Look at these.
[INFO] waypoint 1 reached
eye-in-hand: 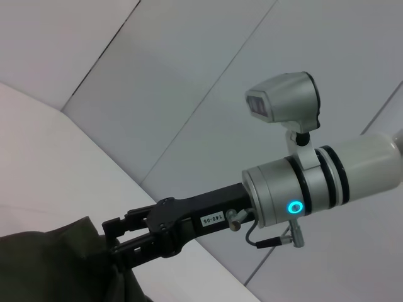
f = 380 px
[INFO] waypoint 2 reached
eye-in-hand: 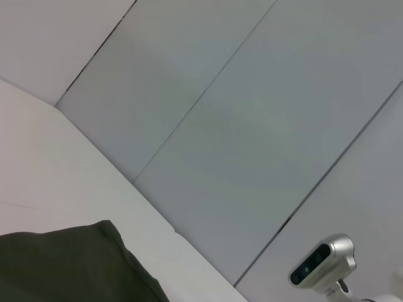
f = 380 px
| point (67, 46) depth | 109.3 cm. |
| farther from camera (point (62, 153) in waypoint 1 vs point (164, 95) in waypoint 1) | Point (164, 95) in waypoint 1. |
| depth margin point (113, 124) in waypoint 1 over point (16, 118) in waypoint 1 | 29.2 cm. |
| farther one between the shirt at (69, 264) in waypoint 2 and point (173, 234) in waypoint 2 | Point (173, 234) in waypoint 2. |
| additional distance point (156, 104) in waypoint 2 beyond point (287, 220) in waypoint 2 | 19.9 cm. |
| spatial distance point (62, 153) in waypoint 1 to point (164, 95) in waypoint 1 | 35.4 cm. |
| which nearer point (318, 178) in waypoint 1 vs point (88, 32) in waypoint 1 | Point (318, 178) in waypoint 1. |
